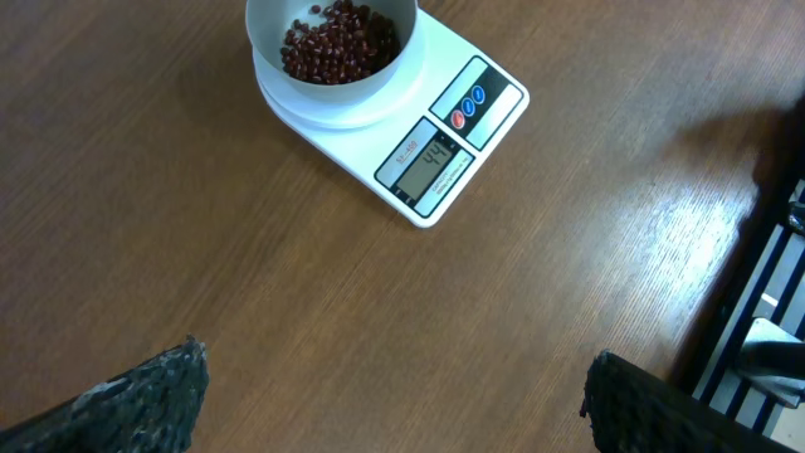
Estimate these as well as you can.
The lateral shift required before the jaws line up with the scale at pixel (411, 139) is 0.007 meters to the right.
The display lies ahead of the gripper tips, along the gripper axis, by 0.242 meters.
The horizontal offset in the image from the tool tip to the display is 0.012 meters to the right.
The forward offset of the scale from the gripper's fingertips along the tool axis is 0.260 meters.
